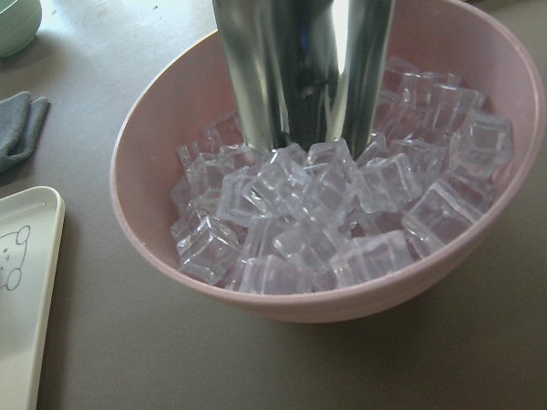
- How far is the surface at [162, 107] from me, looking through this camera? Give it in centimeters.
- 25.0 cm
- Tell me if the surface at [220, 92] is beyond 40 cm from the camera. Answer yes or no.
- no
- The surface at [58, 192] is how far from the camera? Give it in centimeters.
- 36.8 cm
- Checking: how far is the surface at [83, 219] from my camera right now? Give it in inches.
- 13.4 in
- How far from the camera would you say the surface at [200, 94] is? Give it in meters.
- 0.265 m
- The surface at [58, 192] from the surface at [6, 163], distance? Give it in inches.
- 2.8 in
